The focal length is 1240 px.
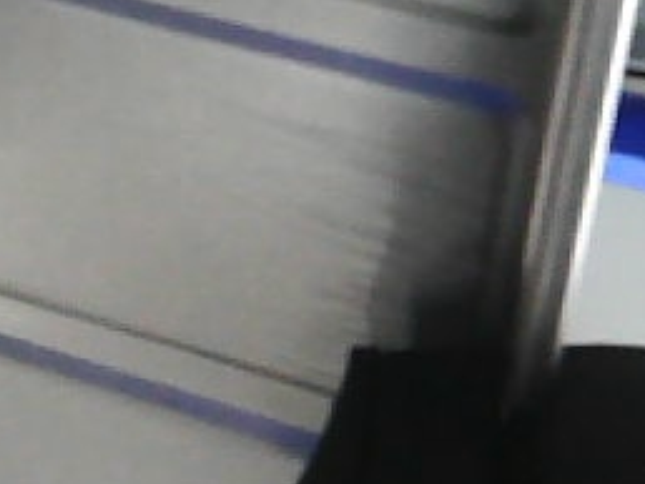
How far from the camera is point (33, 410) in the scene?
0.469 feet

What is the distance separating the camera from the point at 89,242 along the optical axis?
13.6 cm

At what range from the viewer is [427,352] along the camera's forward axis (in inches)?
4.46

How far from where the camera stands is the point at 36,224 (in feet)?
0.456

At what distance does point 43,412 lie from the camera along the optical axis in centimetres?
14.2

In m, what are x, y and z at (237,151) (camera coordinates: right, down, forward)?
(-0.008, -0.009, 0.126)

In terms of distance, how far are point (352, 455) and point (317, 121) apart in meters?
0.037

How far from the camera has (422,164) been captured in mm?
119

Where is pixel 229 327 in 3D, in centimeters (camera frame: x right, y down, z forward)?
(-0.9, 0.8, 13.0)

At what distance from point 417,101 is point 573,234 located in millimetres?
20

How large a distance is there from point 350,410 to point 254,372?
1.05 inches

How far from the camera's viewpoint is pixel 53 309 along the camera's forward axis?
13.8cm

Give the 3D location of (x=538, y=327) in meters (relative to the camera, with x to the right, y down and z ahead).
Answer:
(0.020, 0.008, 0.115)

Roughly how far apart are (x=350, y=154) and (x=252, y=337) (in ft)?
0.071

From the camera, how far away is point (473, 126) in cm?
11.9

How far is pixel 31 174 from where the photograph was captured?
0.457ft

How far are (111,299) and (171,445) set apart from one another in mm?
17
